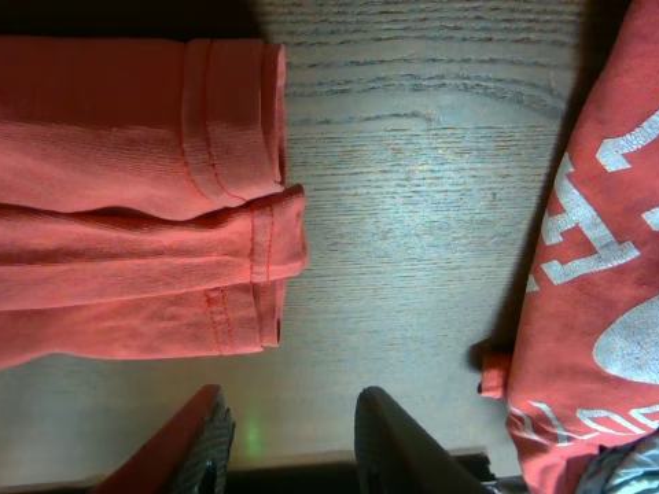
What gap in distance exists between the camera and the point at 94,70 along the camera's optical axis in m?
0.100

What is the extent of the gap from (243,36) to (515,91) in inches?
3.46

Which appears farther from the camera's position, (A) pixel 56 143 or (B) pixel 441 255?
(B) pixel 441 255

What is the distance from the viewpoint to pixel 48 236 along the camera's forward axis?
0.425 feet

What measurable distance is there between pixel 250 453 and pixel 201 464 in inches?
10.99

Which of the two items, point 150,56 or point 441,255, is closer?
point 150,56

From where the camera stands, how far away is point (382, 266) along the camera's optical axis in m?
0.198

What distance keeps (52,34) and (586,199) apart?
7.18 inches

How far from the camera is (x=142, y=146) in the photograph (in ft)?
0.339

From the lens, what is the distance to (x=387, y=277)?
0.204 m

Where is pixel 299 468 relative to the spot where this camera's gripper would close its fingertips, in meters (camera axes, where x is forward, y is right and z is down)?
(0.263, -0.015, 0.144)

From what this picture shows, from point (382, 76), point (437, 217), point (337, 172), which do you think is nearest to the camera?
point (382, 76)

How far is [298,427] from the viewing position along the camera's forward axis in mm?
304

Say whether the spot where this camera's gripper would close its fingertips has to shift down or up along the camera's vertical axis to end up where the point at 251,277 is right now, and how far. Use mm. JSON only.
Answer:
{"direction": "up", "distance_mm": 24}

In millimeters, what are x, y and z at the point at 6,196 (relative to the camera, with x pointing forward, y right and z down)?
(117, -91, -14)

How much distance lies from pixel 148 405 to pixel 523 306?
21.5 centimetres

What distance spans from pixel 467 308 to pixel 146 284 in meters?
0.155

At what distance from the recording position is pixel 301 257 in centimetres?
15.5

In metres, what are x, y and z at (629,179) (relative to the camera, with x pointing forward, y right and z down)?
(0.159, 0.101, -0.023)

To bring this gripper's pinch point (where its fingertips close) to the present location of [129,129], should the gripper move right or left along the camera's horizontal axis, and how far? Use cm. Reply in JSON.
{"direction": "left", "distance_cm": 3.8}

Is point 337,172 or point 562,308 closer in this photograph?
point 337,172

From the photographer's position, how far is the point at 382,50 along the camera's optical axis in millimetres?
132

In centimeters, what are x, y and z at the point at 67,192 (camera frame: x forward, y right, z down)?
(11.5, -7.1, -1.5)

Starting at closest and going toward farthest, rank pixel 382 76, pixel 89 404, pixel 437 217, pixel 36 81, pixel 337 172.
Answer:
pixel 36 81, pixel 382 76, pixel 337 172, pixel 437 217, pixel 89 404

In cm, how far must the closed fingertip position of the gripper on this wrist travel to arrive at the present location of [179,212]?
6.4

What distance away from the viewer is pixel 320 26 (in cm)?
12.4

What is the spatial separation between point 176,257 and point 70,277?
0.120ft
